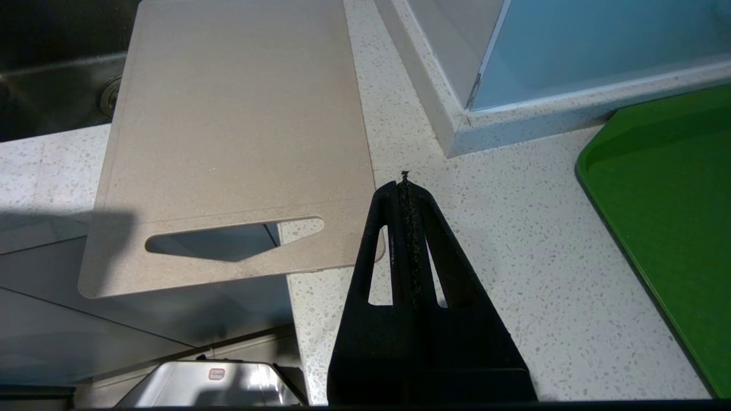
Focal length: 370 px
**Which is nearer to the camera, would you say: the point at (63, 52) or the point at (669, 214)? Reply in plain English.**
The point at (669, 214).

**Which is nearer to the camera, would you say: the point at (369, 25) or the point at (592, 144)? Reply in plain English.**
The point at (592, 144).

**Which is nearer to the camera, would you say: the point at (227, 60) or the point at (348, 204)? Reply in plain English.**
The point at (348, 204).

